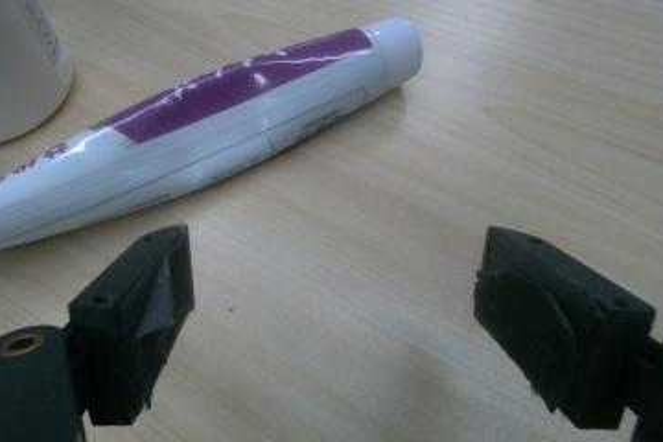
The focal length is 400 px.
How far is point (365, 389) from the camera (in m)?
0.124
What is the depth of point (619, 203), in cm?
15.6
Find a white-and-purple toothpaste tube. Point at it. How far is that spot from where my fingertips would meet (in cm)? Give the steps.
Where the fingertips would meet: pixel (329, 244), depth ~ 11.2 cm
White-and-purple toothpaste tube: pixel (221, 122), depth ~ 14.8 cm
Forward = object depth - fingertip depth = 14.8 - 11.2 = 3.6 cm
Right of the fingertips ~ -3.7 cm
Down from the fingertips ~ -4.3 cm
Straight-line distance = sqrt(forward**2 + right**2 + down**2) = sqrt(3.6**2 + (-3.7)**2 + (-4.3)**2) = 6.7 cm
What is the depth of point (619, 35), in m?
0.207
